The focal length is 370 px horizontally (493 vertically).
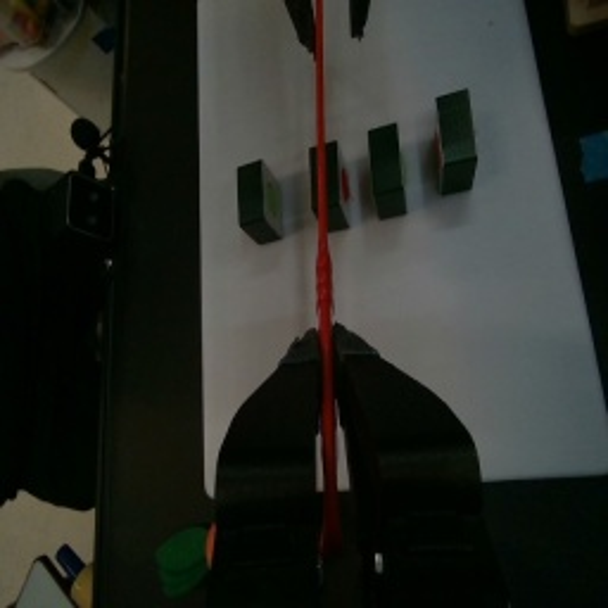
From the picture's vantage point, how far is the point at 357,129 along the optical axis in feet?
1.00

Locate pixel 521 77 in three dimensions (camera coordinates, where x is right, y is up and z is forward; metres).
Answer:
(0.157, 0.125, 0.268)

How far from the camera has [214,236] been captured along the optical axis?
13.22 inches

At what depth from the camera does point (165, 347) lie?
0.34m

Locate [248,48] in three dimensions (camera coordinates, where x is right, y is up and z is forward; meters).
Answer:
(-0.057, 0.186, 0.358)

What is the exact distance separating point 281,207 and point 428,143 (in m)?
0.12

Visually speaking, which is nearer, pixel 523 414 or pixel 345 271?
pixel 523 414

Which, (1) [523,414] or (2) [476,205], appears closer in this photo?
(1) [523,414]

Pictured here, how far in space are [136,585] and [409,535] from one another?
1.047 ft

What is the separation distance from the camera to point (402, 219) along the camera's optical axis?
0.28 meters

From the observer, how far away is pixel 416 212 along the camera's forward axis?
27.8 cm

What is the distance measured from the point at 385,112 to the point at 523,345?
16.8 cm

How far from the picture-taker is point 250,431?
79mm

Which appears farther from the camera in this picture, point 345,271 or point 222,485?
point 345,271

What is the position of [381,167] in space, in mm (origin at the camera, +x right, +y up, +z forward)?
(51, 70, 251)

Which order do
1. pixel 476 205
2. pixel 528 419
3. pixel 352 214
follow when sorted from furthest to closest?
pixel 352 214 → pixel 476 205 → pixel 528 419

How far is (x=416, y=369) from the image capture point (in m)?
0.26

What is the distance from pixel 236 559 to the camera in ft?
0.22

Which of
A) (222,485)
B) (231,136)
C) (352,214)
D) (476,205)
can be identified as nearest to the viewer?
(222,485)

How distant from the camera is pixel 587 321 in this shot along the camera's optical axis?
0.23 metres

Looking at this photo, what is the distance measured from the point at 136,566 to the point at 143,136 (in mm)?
309

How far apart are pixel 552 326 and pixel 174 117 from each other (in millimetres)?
360

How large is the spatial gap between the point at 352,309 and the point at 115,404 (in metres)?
0.23
